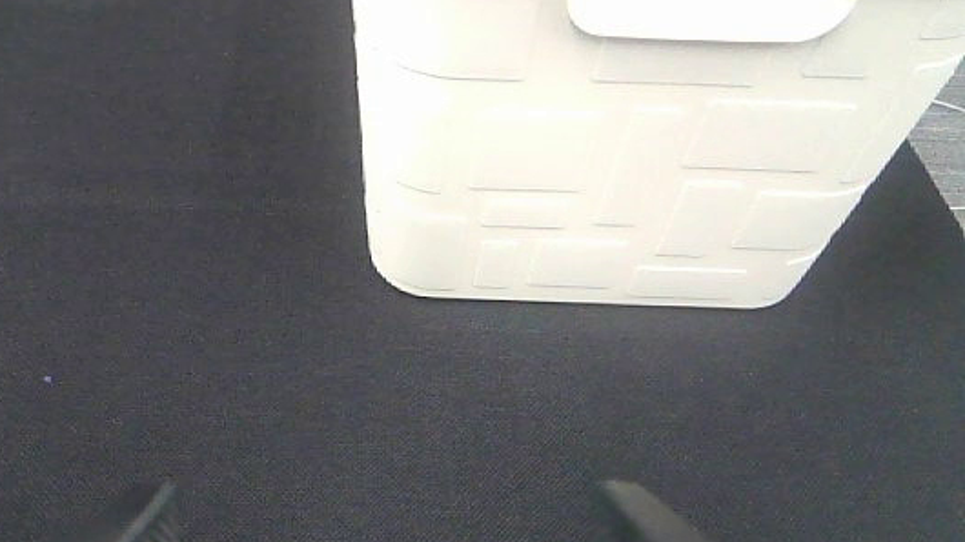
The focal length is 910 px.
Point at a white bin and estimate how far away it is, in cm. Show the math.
Location: (621, 106)
Endpoints: (359, 108), (927, 108)
Span in pixels = 927 - 359 = 568 px
True span ≈ 21.0 cm
Distance = focal length × true span / span in pixels = 910 × 21.0 / 568 = 33.6 cm
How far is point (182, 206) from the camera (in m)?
0.482
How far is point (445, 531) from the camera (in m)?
0.370
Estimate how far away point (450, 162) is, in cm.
36.6
